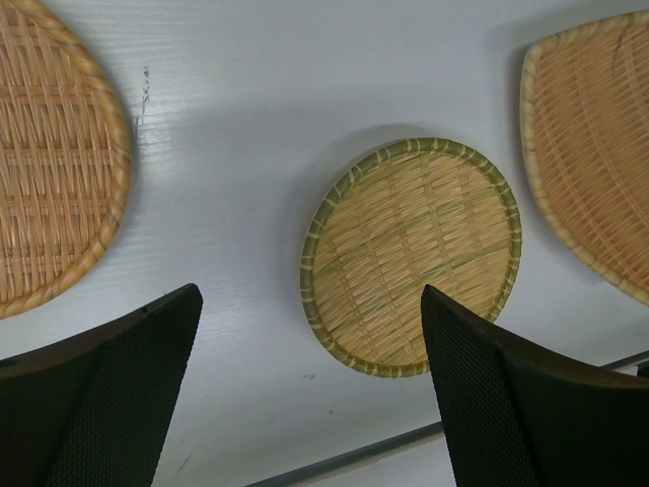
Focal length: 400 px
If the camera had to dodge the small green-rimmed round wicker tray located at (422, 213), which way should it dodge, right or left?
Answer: left
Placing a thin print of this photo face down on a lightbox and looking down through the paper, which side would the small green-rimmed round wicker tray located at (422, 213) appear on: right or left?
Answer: left
